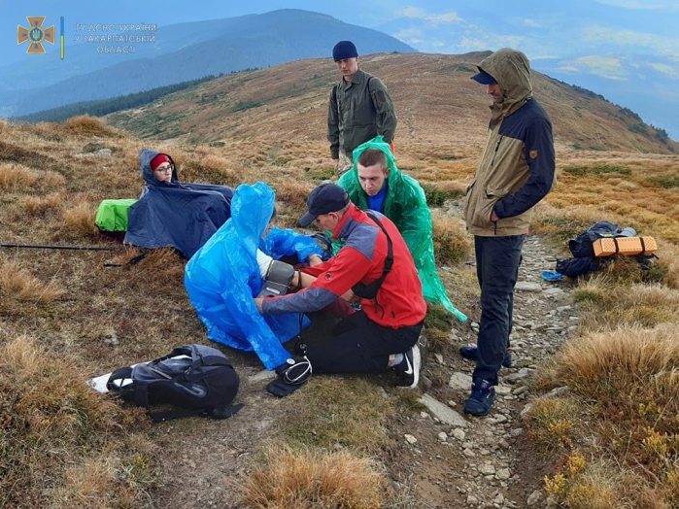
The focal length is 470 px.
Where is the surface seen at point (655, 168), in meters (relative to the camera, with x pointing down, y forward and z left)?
(-4.99, 27.02, -18.32)

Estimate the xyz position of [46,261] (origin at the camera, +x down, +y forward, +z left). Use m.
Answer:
(0.09, 5.63, 3.55)

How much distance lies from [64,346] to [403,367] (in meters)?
2.99

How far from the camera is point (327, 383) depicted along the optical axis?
403 centimetres

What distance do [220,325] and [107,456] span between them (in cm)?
175

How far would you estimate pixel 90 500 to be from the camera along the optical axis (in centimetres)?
249

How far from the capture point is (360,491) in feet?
8.86

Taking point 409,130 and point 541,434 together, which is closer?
point 541,434

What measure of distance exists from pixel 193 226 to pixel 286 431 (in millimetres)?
3664

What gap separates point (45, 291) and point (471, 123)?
61617 millimetres

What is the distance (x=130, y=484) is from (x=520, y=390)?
11.3ft

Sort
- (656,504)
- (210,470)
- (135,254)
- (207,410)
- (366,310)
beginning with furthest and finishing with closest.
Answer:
(135,254)
(366,310)
(207,410)
(210,470)
(656,504)

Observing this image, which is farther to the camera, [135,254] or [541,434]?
[135,254]

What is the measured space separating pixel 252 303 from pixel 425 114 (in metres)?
63.9

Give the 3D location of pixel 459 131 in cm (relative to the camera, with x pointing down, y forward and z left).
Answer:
(-1475, 5586, -1445)

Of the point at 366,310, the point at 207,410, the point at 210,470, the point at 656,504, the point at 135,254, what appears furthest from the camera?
the point at 135,254

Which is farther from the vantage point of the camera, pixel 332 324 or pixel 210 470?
pixel 332 324

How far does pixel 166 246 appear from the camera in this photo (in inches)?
240

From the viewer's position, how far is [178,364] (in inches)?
140

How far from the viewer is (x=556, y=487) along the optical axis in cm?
285

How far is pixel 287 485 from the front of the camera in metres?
2.62

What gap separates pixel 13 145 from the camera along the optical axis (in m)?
10.6

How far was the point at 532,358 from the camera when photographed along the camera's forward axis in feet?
16.8
